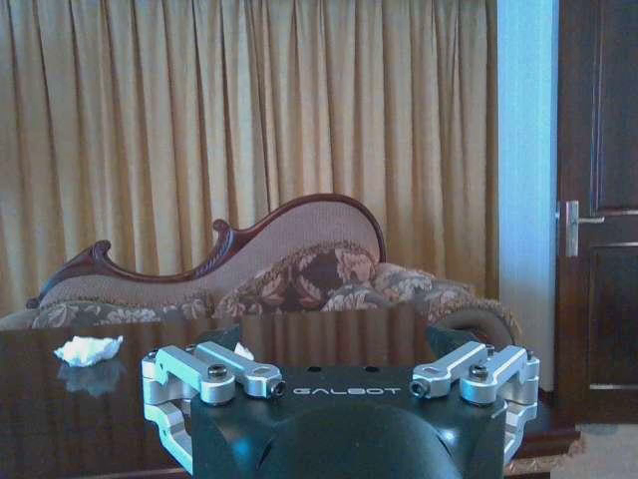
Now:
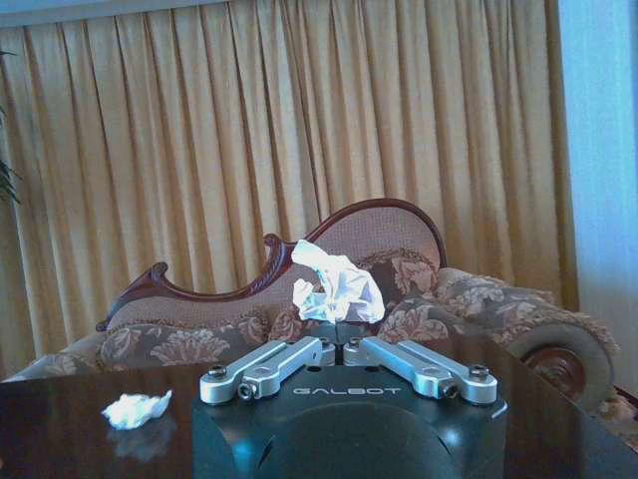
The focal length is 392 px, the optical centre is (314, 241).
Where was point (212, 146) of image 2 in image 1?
[165, 128]
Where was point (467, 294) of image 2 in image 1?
[400, 285]
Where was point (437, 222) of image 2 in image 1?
[379, 219]
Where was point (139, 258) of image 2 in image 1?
[78, 236]
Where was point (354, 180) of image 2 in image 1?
[305, 174]
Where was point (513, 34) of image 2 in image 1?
[459, 55]
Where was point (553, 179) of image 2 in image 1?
[485, 190]
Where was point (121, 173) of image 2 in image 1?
[64, 146]
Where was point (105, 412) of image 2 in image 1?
[57, 351]
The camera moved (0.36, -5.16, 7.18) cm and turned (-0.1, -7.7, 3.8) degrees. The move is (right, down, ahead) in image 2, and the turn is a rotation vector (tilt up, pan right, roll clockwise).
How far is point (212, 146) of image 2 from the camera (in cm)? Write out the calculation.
In image 1: (165, 128)
Lens distortion: small
Without the rotation = (165, 128) rotated by (0.1, 7.7, -3.8) degrees = (216, 140)
Disparity in y = 140 − 146 = -6 px, too small to triangulate
Estimated depth ≈ 236.4 cm
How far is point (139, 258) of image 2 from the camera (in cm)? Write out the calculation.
In image 1: (78, 236)
Lens distortion: small
Without the rotation = (78, 236) rotated by (0.1, 7.7, -3.8) degrees = (145, 249)
Disparity in y = 249 − 258 = -9 px, too small to triangulate
Estimated depth ≈ 243.8 cm
